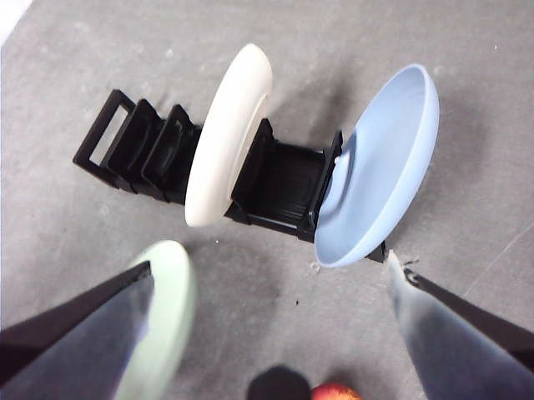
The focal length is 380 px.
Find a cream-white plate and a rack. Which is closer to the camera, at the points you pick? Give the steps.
Cream-white plate: pixel (228, 132), depth: about 31.2 cm
Rack: pixel (274, 188), depth: about 47.1 cm
Comparison: 31.2 < 47.1
Closer to the camera: cream-white plate
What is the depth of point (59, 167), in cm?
60.1
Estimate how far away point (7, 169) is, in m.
0.631
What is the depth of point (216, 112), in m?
0.303
